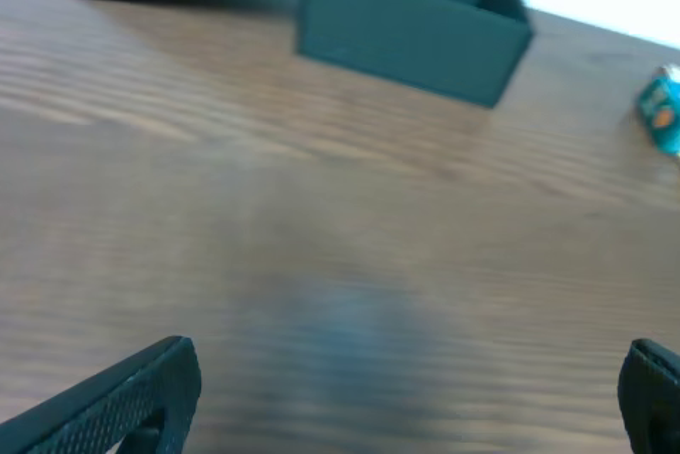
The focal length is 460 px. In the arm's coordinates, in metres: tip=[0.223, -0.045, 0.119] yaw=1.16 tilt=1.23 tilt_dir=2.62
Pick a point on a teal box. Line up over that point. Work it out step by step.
Teal box: pixel (412, 16)
Spot straight below the gripper: below the picture
Offset right in the picture ≈ 0.025 m
Offset up in the picture ≈ 0.306 m
Picture right, in the arm's axes = (cos(yaw), sin(yaw)) = (cos(1.16), sin(1.16)) = (0.399, 0.917)
Picture up, in the arm's axes = (-sin(yaw), cos(yaw)) = (-0.917, 0.399)
Move = offset right × picture right + offset up × picture up = 0.025 × (0.399, 0.917) + 0.306 × (-0.917, 0.399) = (-0.271, 0.145) m
Target = tip + move = (0.223, -0.045) + (-0.271, 0.145) = (-0.048, 0.100) m
Distance to move = √((-0.271)² + 0.145²) = 0.307 m
Lined up to begin with (within 0.02 m)? 0.307 ≥ 0.02, so no
